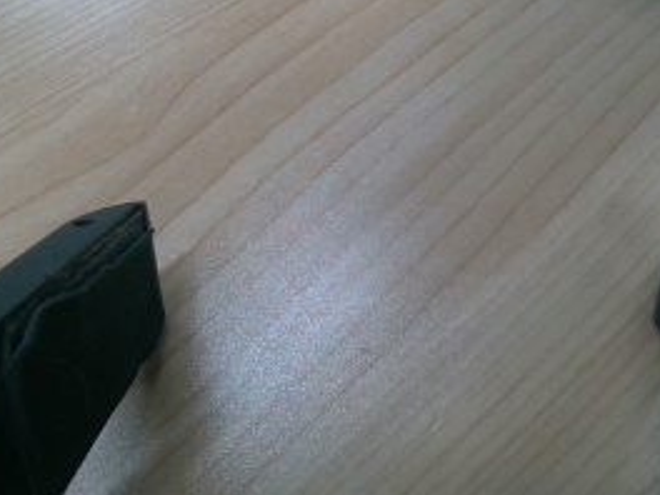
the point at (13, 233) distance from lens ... 10.8 cm
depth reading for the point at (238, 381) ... 9.5 cm
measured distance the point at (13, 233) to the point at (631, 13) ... 14.3 cm
